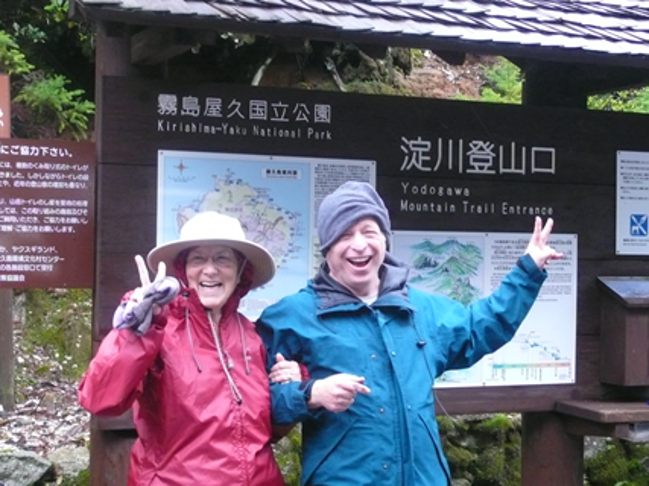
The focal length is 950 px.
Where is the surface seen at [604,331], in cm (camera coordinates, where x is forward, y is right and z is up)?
(487, 143, -46)

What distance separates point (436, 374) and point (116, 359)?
4.14 feet

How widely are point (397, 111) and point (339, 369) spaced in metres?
1.67

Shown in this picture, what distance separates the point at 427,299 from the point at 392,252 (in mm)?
872

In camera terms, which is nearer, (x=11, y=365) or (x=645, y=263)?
(x=645, y=263)

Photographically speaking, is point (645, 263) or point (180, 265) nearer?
point (180, 265)

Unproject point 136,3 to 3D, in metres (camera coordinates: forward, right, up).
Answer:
(3.54, -0.70, 0.89)

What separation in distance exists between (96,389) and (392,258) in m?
1.28

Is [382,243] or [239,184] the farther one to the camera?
[239,184]

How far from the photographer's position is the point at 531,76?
5222 millimetres

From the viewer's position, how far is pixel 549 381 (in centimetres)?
479

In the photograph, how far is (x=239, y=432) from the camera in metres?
3.06

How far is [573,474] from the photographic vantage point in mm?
5007

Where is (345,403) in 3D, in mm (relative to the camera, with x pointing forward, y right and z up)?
(3086, 69, -524)

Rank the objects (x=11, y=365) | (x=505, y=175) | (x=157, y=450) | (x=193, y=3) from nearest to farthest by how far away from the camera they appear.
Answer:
1. (x=157, y=450)
2. (x=193, y=3)
3. (x=505, y=175)
4. (x=11, y=365)

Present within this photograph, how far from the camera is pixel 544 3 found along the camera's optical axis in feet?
16.3

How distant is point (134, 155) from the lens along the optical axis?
4.09m

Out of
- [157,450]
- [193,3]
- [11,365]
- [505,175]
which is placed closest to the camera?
[157,450]

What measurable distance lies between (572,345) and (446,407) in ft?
2.60

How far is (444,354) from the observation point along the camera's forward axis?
3.60 metres

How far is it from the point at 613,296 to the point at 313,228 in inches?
63.5

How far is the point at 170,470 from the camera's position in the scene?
119 inches

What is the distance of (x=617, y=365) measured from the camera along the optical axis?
15.7 feet
